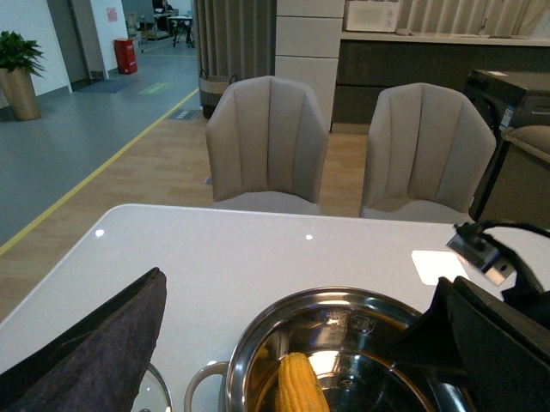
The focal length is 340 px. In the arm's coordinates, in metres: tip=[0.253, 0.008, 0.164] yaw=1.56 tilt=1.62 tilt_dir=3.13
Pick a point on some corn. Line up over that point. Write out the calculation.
Corn: at (301, 388)
Where the gripper would land: below the picture
Error right in the picture ~ 0.024 m
Error up in the picture ~ 0.146 m
Picture right, in the arm's axes = (cos(yaw), sin(yaw)) = (cos(1.56), sin(1.56)) = (0.011, 1.000)
Picture up, in the arm's axes = (-sin(yaw), cos(yaw)) = (-1.000, 0.011)
Move = error right * picture right + error up * picture up = 0.024 * (0.011, 1.000) + 0.146 * (-1.000, 0.011) = (-0.146, 0.026) m
New position = tip + move = (0.253, 0.008) + (-0.146, 0.026) = (0.107, 0.034) m
Distance to move = sqrt((-0.146)**2 + 0.026**2) = 0.148 m
Lined up to begin with (within 0.02 m)? 0.148 >= 0.02, so no
